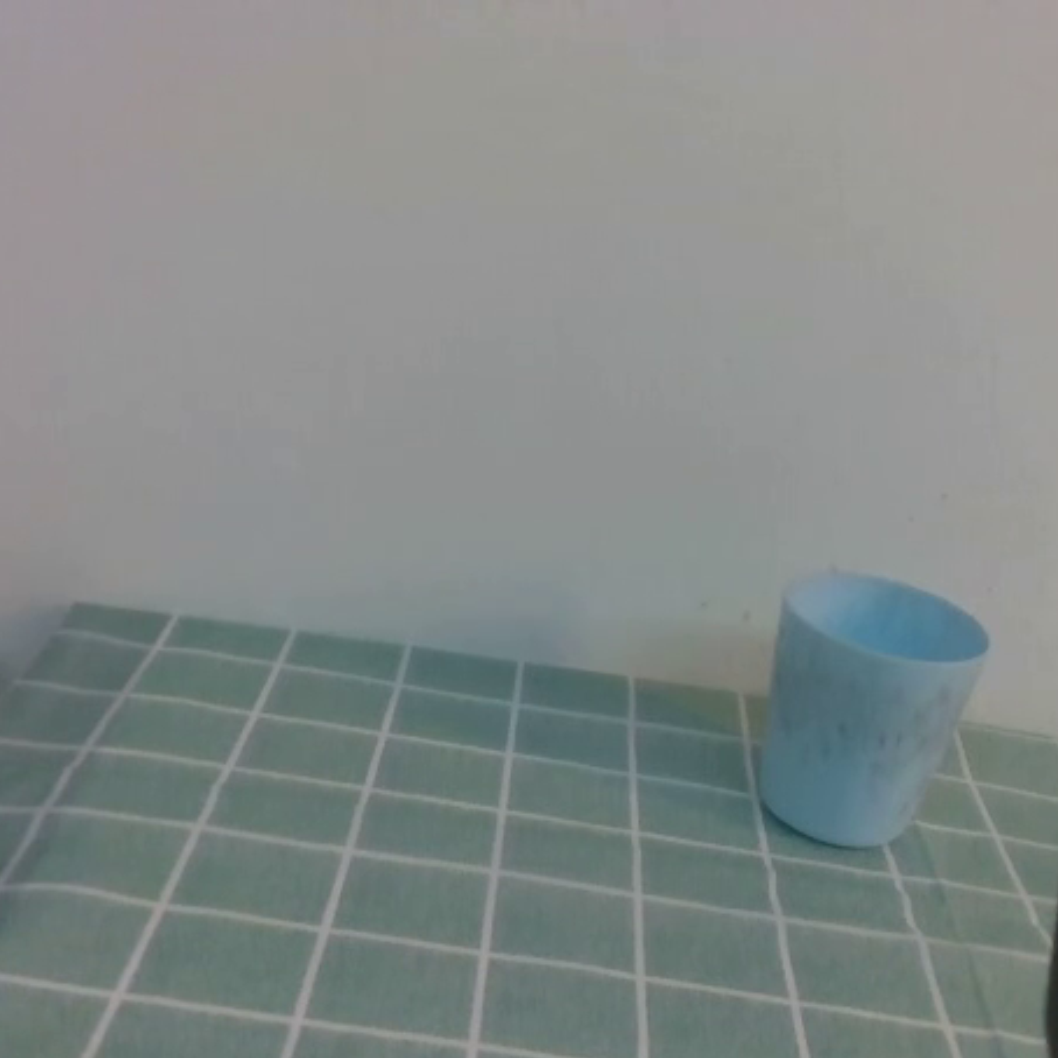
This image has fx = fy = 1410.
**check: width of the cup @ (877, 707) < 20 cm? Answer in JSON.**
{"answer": true}

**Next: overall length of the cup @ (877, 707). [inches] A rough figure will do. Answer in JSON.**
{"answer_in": 4}

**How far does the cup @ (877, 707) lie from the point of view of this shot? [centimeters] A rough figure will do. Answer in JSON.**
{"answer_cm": 50}

